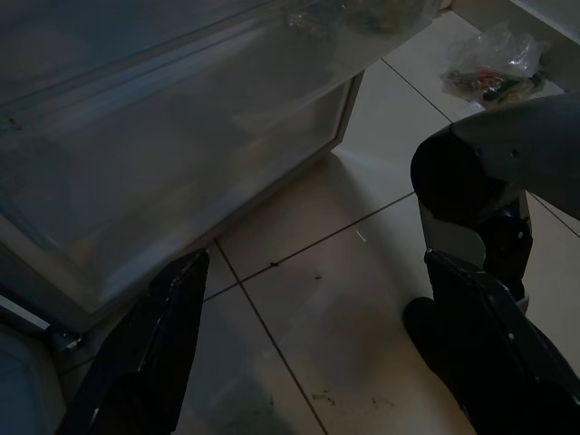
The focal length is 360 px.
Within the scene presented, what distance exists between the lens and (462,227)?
0.340m

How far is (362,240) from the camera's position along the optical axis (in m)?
0.664

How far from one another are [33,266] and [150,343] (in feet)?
0.984

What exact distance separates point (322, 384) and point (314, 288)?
148 mm

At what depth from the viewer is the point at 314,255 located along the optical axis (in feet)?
2.111

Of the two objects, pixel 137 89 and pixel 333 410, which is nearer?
pixel 137 89

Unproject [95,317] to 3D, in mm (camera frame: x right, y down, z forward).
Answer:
(-260, 130, 476)

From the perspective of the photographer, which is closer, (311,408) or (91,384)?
(91,384)

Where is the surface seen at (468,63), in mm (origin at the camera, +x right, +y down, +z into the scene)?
(420, -370, 854)

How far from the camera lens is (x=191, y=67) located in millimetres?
252

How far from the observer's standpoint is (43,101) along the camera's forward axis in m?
0.199

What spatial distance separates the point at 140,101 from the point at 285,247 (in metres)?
0.434

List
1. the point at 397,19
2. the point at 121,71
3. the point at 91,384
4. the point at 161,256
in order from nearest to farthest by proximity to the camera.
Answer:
the point at 91,384
the point at 121,71
the point at 397,19
the point at 161,256

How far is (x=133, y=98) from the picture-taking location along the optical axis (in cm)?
23.6

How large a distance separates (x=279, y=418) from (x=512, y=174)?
1.447ft

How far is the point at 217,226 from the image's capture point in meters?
0.577

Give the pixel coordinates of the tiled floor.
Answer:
(362, 181)

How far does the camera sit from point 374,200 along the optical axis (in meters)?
0.704
